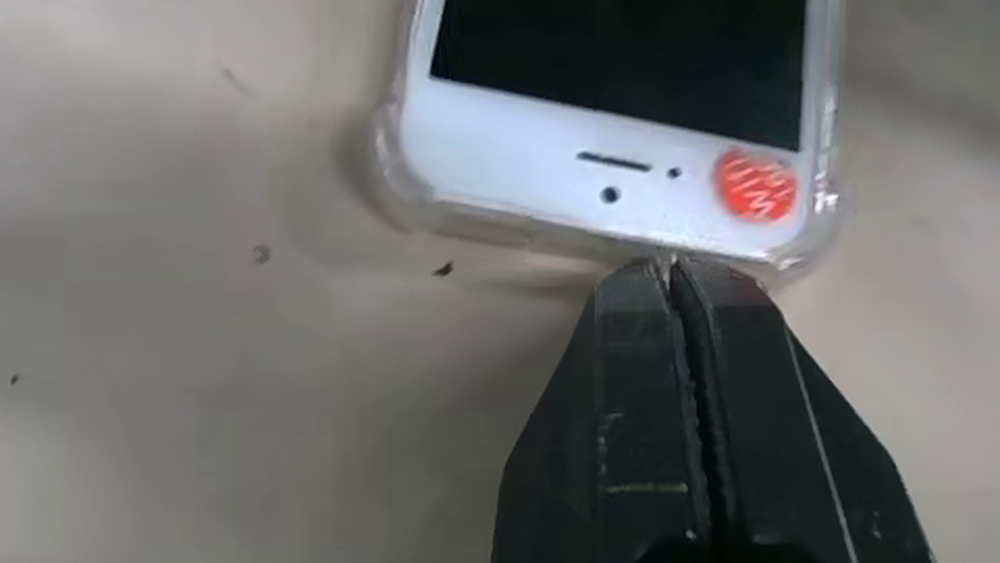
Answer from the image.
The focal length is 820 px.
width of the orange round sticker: 1.1 centimeters.
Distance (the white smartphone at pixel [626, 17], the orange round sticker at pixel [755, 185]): 2.8 centimeters.
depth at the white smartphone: 11.0 centimeters.
